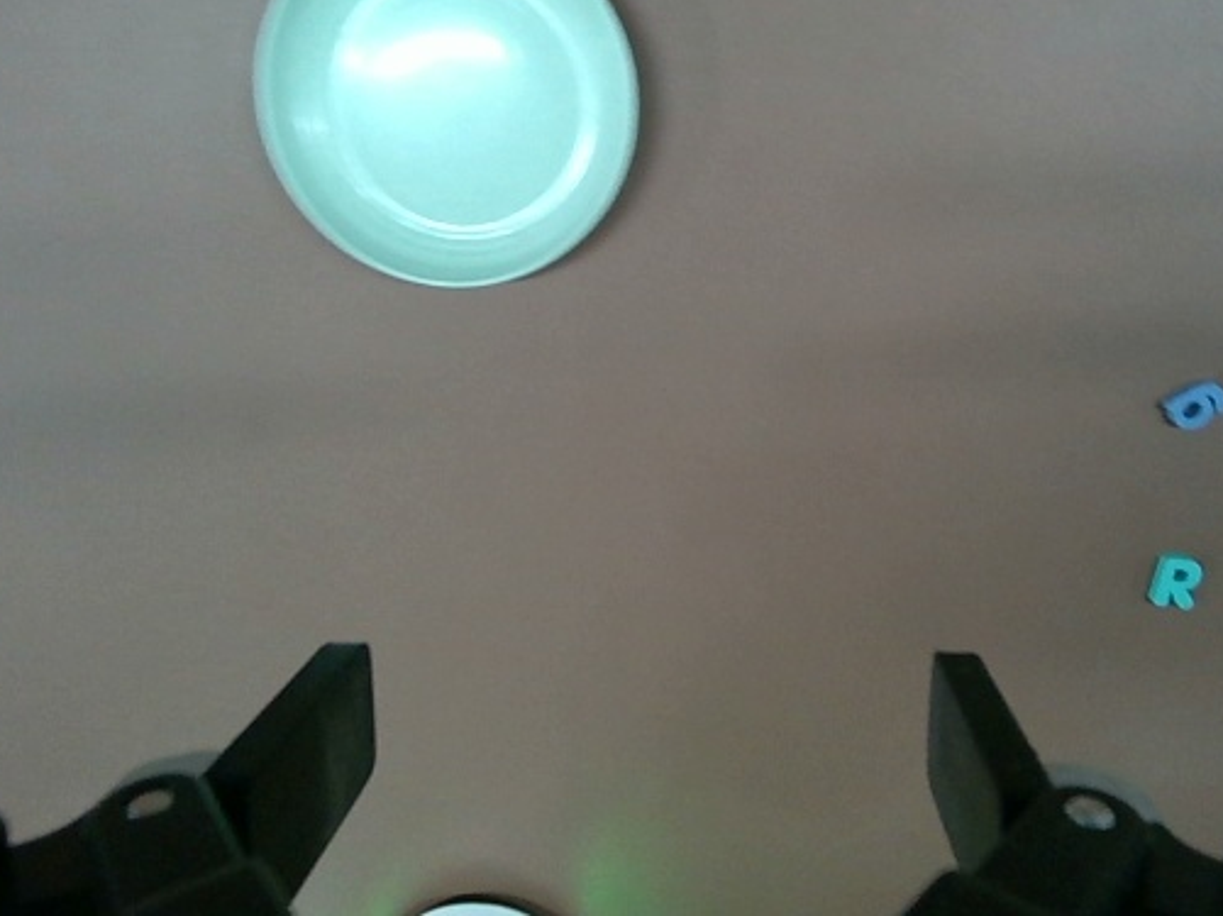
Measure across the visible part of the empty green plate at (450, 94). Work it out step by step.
Actual size ≈ 20.3 cm
Edge pixels: (255, 94), (638, 94)
Size in the image = 638 - 255 = 383 px
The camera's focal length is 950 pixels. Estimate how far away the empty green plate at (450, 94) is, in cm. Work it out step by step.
Depth = focal length × actual size / size in the image = 950 × 20.3 / 383 = 50.4 cm
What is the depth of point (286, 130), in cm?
50.8
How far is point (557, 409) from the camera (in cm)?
56.9
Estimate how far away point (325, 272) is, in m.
0.548
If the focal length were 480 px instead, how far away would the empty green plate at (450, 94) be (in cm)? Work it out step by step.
Depth = focal length × actual size / size in the image = 480 × 20.3 / 383 = 25.4 cm
